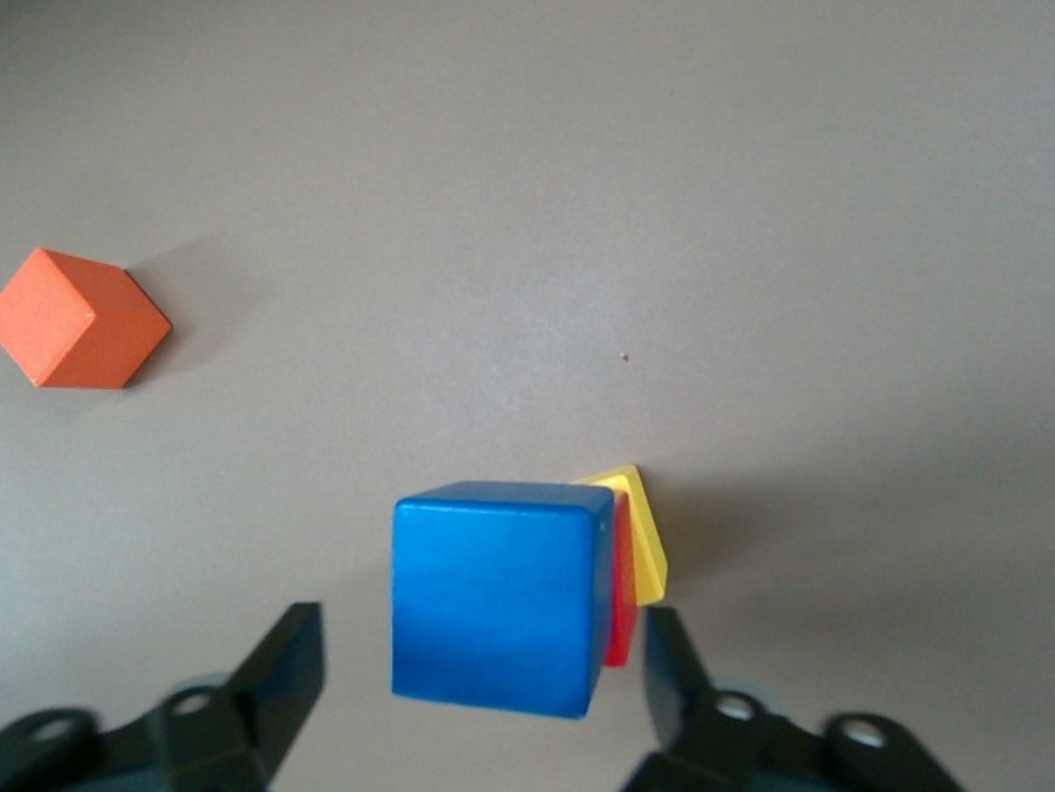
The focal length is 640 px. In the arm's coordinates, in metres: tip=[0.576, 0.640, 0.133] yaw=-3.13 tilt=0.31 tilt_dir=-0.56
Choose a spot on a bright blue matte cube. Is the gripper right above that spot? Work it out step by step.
Bright blue matte cube: at (500, 565)
Spot straight below the gripper: (489, 630)
Gap right in the image ≈ 0.011 m
Gap up in the image ≈ 0.023 m
Image right, in the arm's axes = (cos(yaw), sin(yaw)) = (cos(-3.13), sin(-3.13)) = (-1.000, -0.012)
Image up, in the arm's axes = (-sin(yaw), cos(yaw)) = (0.012, -1.000)
Move = gap right · image right + gap up · image up = 0.011 · (-1.000, -0.012) + 0.023 · (0.012, -1.000) = (-0.011, -0.023) m
New position = tip + move = (0.576, 0.640) + (-0.011, -0.023) = (0.565, 0.617) m
Length of the move = √((-0.011)² + (-0.023)²) = 0.025 m
Lined up (within 0.02 m)? 0.025 ≥ 0.02, so no
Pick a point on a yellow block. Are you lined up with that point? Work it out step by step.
Yellow block: at (650, 570)
Spot straight below the gripper: (489, 630)
Gap right in the image ≈ 0.035 m
Gap up in the image ≈ 0.000 m
Image right, in the arm's axes = (cos(yaw), sin(yaw)) = (cos(-3.13), sin(-3.13)) = (-1.000, -0.012)
Image up, in the arm's axes = (-sin(yaw), cos(yaw)) = (0.012, -1.000)
Move = gap right · image right + gap up · image up = 0.035 · (-1.000, -0.012) + 0.000 · (0.012, -1.000) = (-0.035, 0.000) m
New position = tip + move = (0.576, 0.640) + (-0.035, 0.000) = (0.541, 0.640) m
Length of the move = √((-0.035)² + 0.000²) = 0.035 m
Lined up (within 0.02 m)? 0.035 ≥ 0.02, so no
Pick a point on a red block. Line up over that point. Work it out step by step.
Red block: at (78, 322)
Spot straight below the gripper: (489, 630)
Gap right in the image ≈ -0.238 m
Gap up in the image ≈ 0.108 m
Image right, in the arm's axes = (cos(yaw), sin(yaw)) = (cos(-3.13), sin(-3.13)) = (-1.000, -0.012)
Image up, in the arm's axes = (-sin(yaw), cos(yaw)) = (0.012, -1.000)
Move = gap right · image right + gap up · image up = -0.238 · (-1.000, -0.012) + 0.108 · (0.012, -1.000) = (0.239, -0.105) m
New position = tip + move = (0.576, 0.640) + (0.239, -0.105) = (0.815, 0.535) m
Length of the move = √(0.239² + (-0.105)²) = 0.261 m
Lined up already (within 0.02 m)? 0.261 ≥ 0.02, so no
